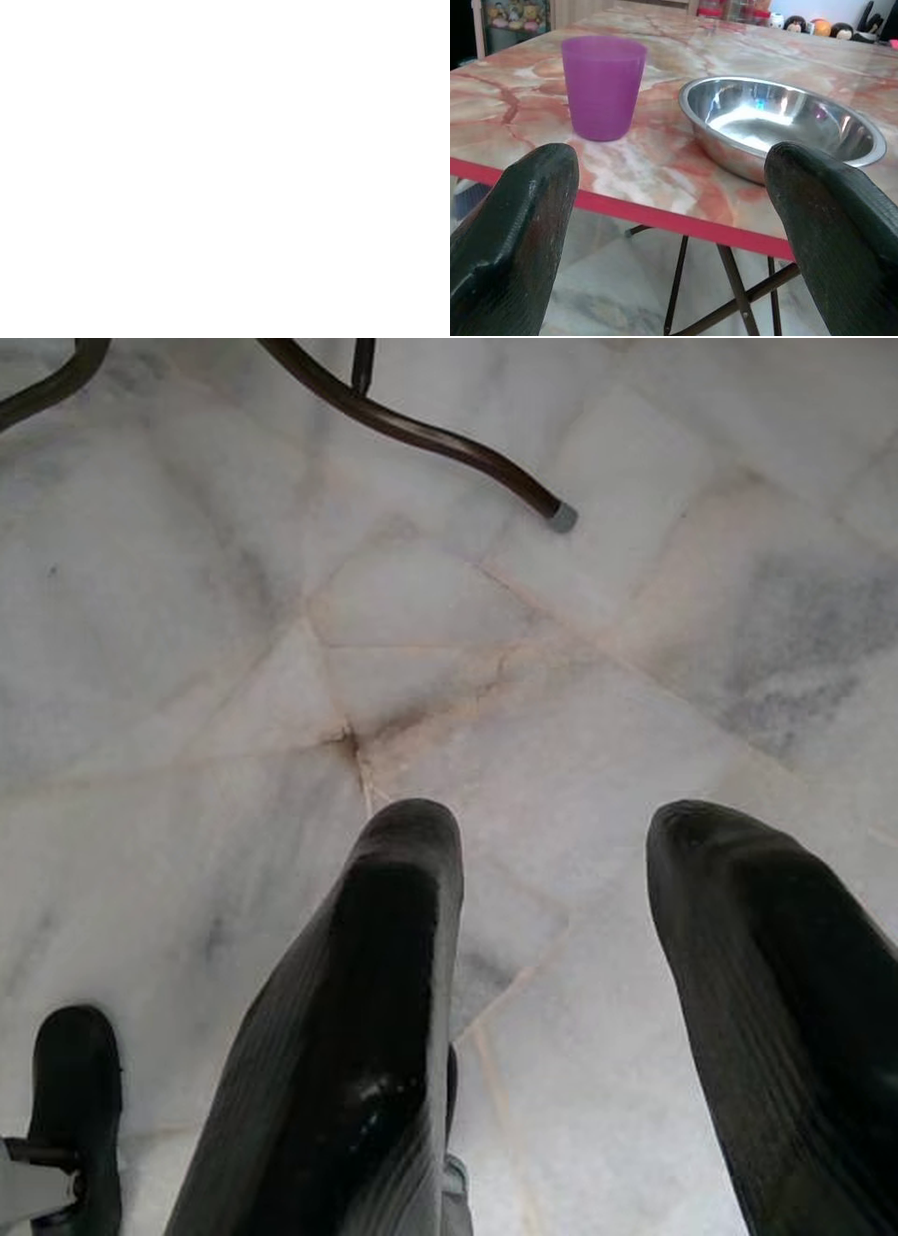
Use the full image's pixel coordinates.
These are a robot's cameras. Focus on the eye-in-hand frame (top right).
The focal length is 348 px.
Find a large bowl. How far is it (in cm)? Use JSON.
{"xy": [781, 123], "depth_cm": 35.3}
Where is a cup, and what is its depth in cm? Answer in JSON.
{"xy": [603, 85], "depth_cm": 27.7}
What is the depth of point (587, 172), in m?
0.27
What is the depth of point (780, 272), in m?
0.59
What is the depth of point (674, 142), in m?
0.33
